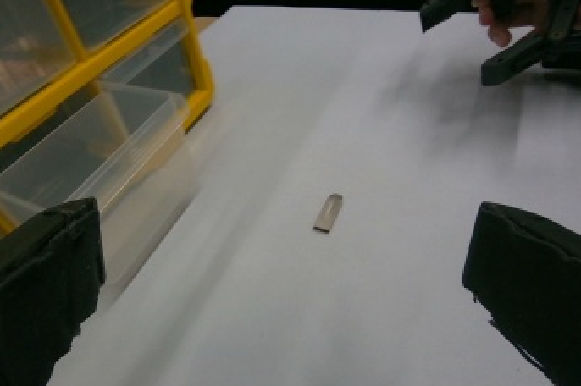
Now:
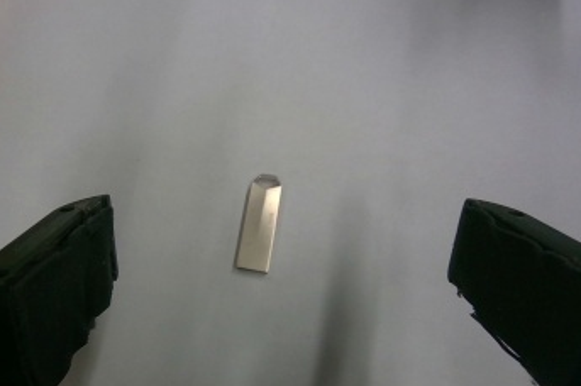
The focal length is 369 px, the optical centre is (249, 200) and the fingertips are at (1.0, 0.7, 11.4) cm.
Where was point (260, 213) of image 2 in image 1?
[331, 208]
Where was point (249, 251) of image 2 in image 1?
[322, 221]
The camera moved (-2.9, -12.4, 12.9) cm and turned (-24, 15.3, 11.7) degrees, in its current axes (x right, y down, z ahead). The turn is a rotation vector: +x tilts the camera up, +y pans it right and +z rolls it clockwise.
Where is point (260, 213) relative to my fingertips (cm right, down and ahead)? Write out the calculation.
Same point in image 1: (331, 208)
Lens distortion: small
Corrected for the turn = (331, 208) rotated by (24, -15.3, -11.7) degrees = (216, 39)
Shift in y = 39 - 213 = -174 px
Pixels from centre = 39 - 200 = -161 px
Depth = (focal length * move down - pixels from centre * move ahead) / shift = (369 * (-12.4) - (-161) * 12.9) / (-174) = (-4575.6 - (-2076.9)) / (-174) = -2498.7 / (-174) = 14.4 cm
Right of the camera = (x - centre x) * depth / focal length = (260 - 249) * 14.4 / 369 = 0.4 cm
Down from the camera = (y - centre y) * depth / focal length = (213 - 200) * 14.4 / 369 = 0.5 cm
From the fingertips = (right, down, depth) - fingertips = (0.4, 0.5, 14.4) - (1.0, 0.7, 11.4) = (-0.6, -0.2, 3.0) cm
Between the fingers? no
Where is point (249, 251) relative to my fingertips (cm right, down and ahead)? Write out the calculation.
Same point in image 1: (322, 221)
Lens distortion: small
Corrected for the turn = (322, 221) rotated by (24, -15.3, -11.7) degrees = (210, 55)
Shift in y = 55 - 251 = -196 px
Pixels from centre = 55 - 200 = -145 px
Depth = (focal length * move down - pixels from centre * move ahead) / shift = (369 * (-12.4) - (-145) * 12.9) / (-196) = (-4575.6 - (-1870.5)) / (-196) = -2705.1 / (-196) = 13.8 cm
Right of the camera = (x - centre x) * depth / focal length = (249 - 249) * 13.8 / 369 = 0.0 cm
Down from the camera = (y - centre y) * depth / focal length = (251 - 200) * 13.8 / 369 = 1.9 cm
From the fingertips = (right, down, depth) - fingertips = (0.0, 1.9, 13.8) - (1.0, 0.7, 11.4) = (-1.0, 1.2, 2.4) cm
Between the fingers? no
